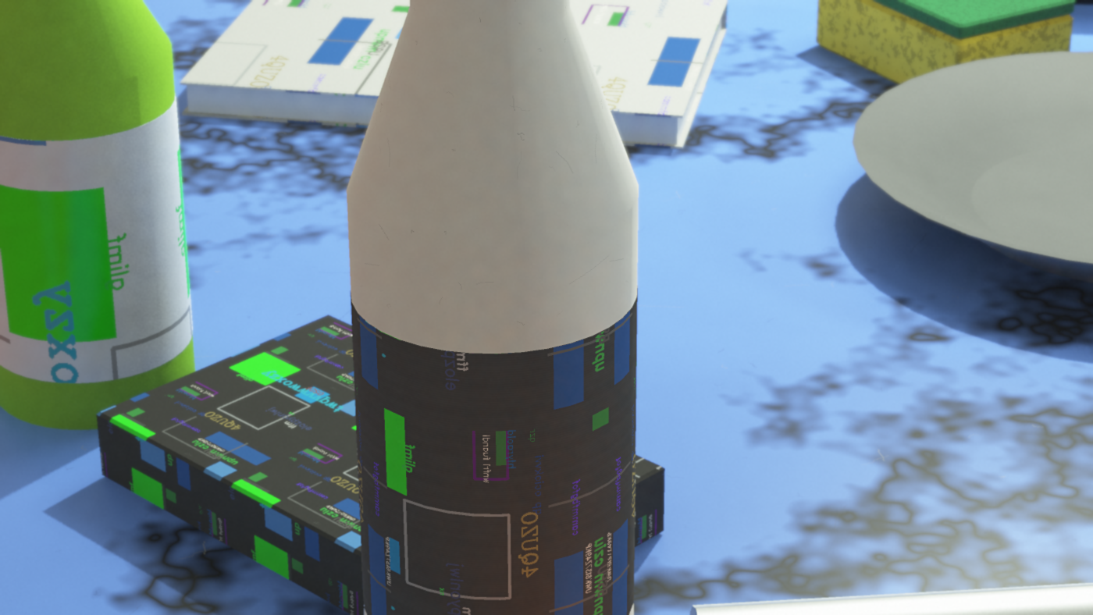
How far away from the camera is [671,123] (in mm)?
901

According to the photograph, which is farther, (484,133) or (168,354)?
(168,354)

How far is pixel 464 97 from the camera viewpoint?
1.621ft

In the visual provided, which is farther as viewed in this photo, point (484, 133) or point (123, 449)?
point (123, 449)

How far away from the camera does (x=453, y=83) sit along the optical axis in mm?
494

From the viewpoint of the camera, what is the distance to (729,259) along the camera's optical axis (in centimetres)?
81.9

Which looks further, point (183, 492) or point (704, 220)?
point (704, 220)

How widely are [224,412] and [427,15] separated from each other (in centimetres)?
21.6

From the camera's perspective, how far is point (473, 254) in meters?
0.498

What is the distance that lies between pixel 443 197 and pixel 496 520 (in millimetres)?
71

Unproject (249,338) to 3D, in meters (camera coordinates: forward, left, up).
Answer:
(0.770, 0.090, -0.009)

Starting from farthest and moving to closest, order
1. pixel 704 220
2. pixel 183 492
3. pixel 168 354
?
1. pixel 704 220
2. pixel 168 354
3. pixel 183 492

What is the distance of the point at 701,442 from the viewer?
27.96 inches

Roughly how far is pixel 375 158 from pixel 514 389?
0.054 meters

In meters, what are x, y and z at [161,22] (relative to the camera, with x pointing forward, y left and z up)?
(1.025, 0.155, 0.115)

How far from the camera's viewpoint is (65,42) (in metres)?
0.675

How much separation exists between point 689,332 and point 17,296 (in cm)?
20.1

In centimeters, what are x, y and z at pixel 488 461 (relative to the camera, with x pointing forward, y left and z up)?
(51.8, 1.2, -3.1)

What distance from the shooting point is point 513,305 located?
0.503 meters

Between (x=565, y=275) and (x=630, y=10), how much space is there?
506 millimetres

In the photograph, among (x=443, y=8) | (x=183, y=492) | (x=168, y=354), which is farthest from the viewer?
(x=168, y=354)

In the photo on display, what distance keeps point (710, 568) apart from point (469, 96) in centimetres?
19.9

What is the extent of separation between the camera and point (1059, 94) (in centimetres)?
90.8
